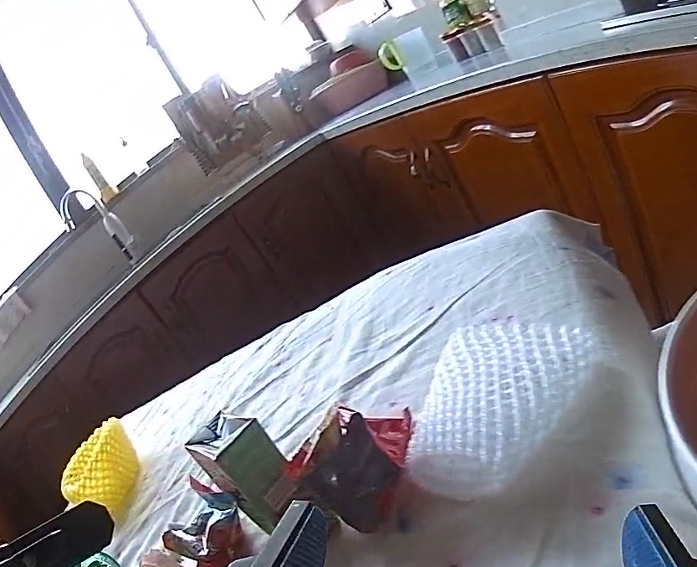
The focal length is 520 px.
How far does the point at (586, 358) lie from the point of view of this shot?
About 25.7 cm.

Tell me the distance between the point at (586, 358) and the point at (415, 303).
About 18.8 cm.

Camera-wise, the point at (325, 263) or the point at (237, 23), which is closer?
The point at (325, 263).

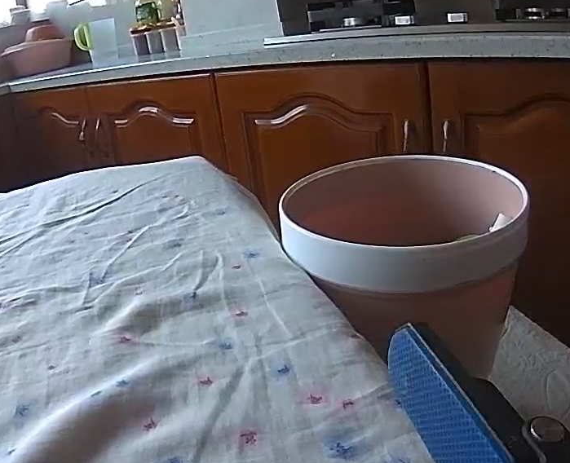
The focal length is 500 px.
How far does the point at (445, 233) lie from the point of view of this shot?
About 46.0 cm.

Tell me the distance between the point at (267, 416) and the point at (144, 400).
About 5.9 cm.

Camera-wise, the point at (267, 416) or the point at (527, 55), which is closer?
The point at (267, 416).

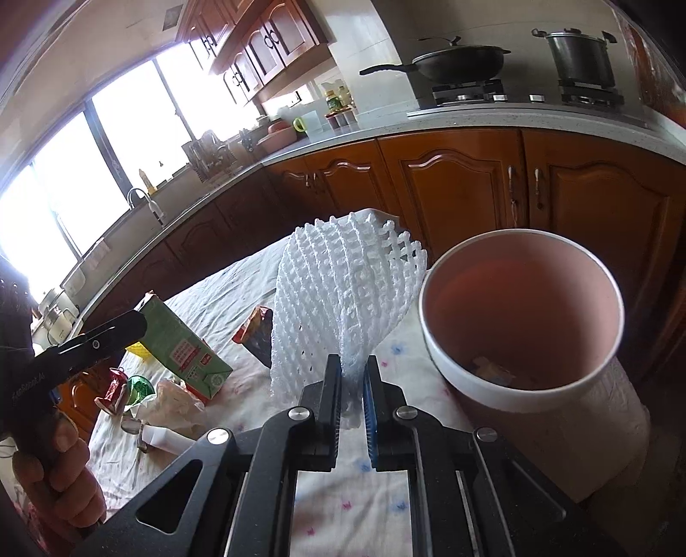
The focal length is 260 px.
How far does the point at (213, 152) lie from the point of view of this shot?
About 138.8 cm.

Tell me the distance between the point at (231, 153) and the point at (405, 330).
About 179.3 cm.

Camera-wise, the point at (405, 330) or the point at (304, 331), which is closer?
The point at (304, 331).

